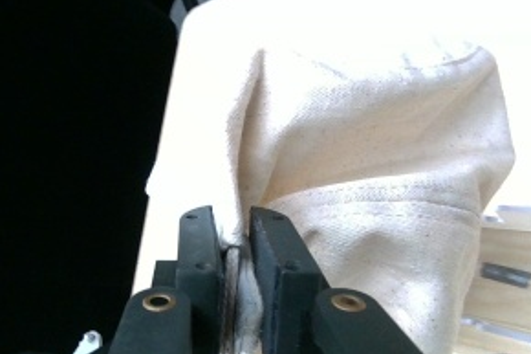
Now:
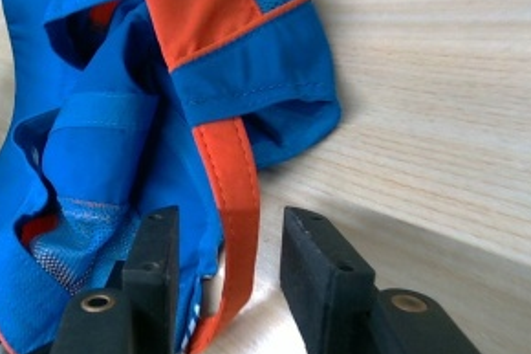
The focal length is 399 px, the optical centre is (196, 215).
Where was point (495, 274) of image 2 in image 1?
out of view
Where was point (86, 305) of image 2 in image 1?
on the gripper
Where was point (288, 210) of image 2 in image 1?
on the gripper
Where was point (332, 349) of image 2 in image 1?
on the gripper
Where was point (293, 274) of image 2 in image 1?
on the gripper
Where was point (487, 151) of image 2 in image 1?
out of view
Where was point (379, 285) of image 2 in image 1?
on the gripper
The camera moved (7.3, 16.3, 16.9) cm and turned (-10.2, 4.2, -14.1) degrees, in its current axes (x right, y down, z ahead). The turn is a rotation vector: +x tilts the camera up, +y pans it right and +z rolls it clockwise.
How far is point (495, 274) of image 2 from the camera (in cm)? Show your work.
Same point in image 1: out of view, so can't triangulate
Depth ~ 9.1 cm
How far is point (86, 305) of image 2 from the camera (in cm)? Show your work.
Same point in image 1: it moves with the camera, so can't triangulate
Depth ~ 7.1 cm
